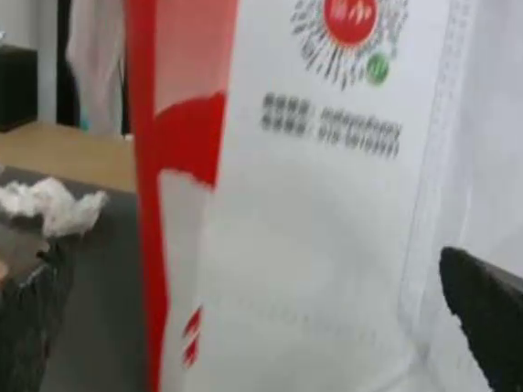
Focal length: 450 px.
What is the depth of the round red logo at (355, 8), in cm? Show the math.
Actual size ~ 2.0 cm
Endpoints: (324, 6), (377, 10)
Size in pixels = sqrt((377 - 324)**2 + (10 - 6)**2) = 53 px
Distance = focal length * actual size / size in pixels = 450 * 2.0 / 53 = 17.0 cm
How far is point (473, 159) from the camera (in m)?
0.179
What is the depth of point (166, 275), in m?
0.219
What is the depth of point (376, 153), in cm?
18.3
